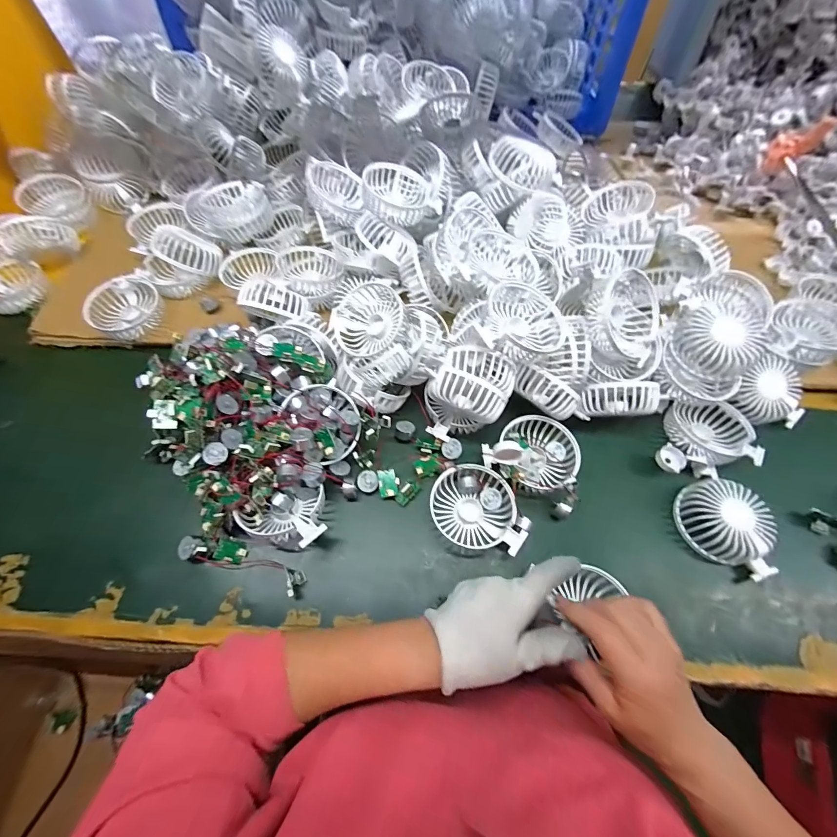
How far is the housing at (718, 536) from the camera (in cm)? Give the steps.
Edges: (675, 528), (777, 528)
Physical size ≈ 10.6 cm
Size in pixels = 777 − 675 = 102 px
Focal length ≈ 370 px
Depth = focal length × physical size ÷ size in pixels = 370 × 10.6 ÷ 102 = 38.5 cm
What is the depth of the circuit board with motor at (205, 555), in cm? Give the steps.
Edges: (180, 540), (306, 583)
Physical size ≈ 13.4 cm
Size in pixels = √((306 − 180)² + (583 − 540)²) = 133 px
Depth = focal length × physical size ÷ size in pixels = 370 × 13.4 ÷ 133 = 37.3 cm
